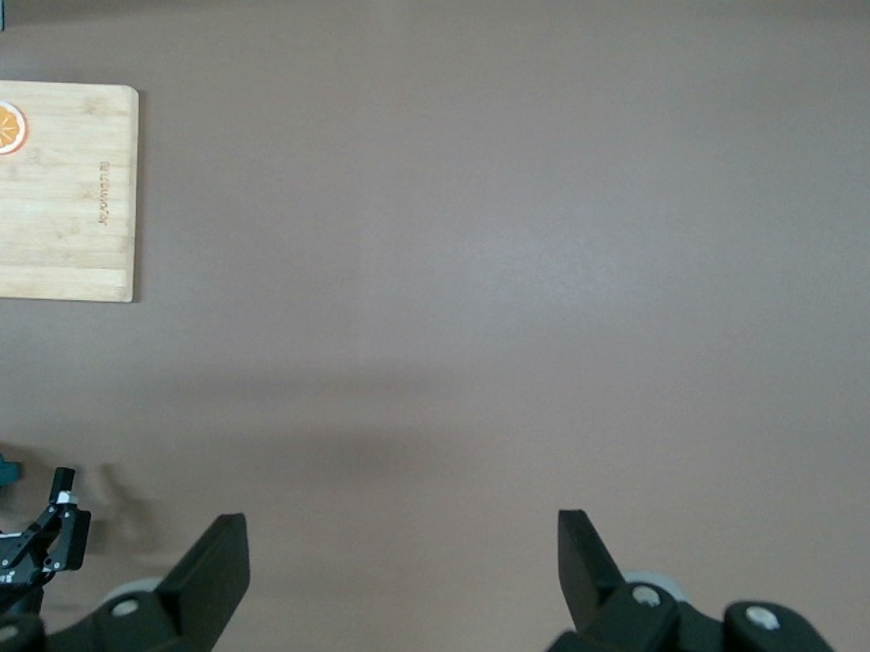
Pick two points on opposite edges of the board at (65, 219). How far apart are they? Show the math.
Actual span: about 23.8 cm
Edges: (63, 300), (69, 85)
Apparent span = sqrt((69 - 63)^2 + (300 - 85)^2) = 215 px
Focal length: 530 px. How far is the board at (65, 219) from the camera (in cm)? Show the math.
Depth = focal length * actual span / apparent span = 530 * 23.8 / 215 = 58.7 cm
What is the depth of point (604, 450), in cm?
59.1
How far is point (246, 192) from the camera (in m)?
0.59
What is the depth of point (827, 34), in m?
0.57
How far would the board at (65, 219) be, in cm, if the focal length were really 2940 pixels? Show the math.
Depth = focal length * actual span / apparent span = 2940 * 23.8 / 215 = 325.5 cm
